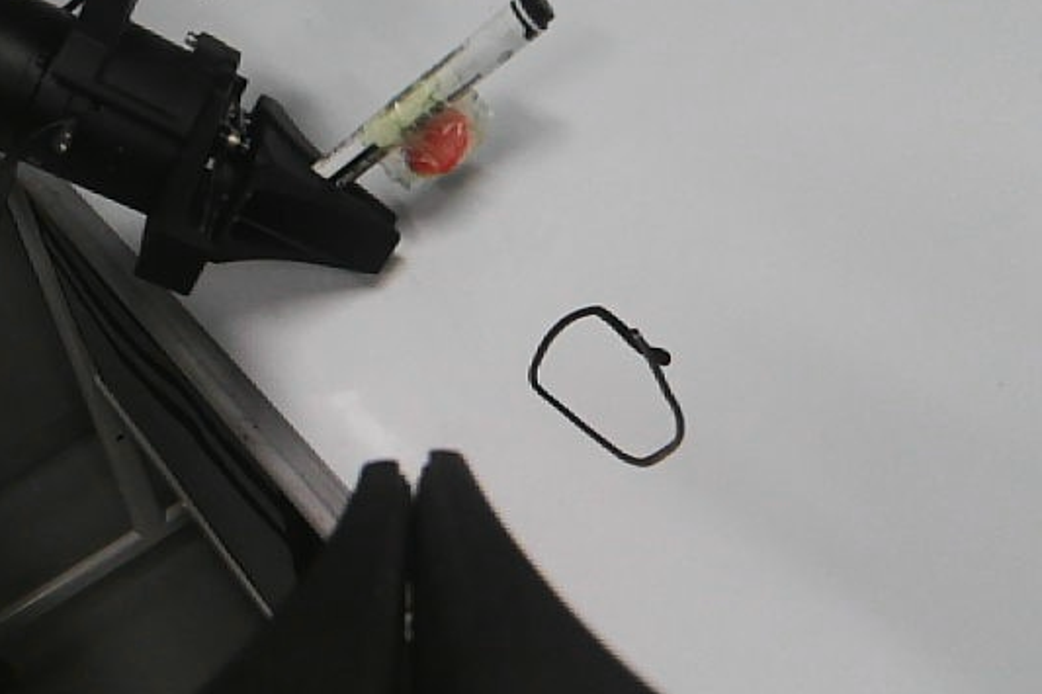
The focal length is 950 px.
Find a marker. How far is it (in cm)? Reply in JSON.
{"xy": [491, 43], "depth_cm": 33.3}
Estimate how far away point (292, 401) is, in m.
0.401
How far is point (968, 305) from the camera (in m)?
0.292
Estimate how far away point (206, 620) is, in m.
1.149
